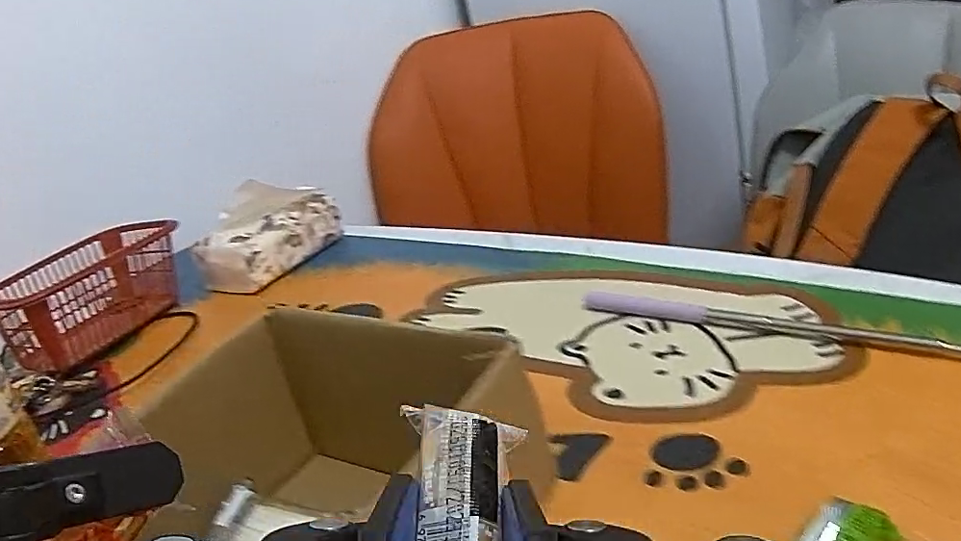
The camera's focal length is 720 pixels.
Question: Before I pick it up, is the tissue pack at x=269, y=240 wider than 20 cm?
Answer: nope

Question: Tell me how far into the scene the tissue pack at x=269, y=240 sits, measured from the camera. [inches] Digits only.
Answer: 27.1

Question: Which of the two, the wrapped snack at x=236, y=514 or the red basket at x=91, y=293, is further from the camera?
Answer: red basket

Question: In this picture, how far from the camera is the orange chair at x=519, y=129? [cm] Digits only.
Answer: 113.9

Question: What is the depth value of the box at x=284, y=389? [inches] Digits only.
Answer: 15.3

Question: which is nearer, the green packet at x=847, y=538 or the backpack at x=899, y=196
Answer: green packet

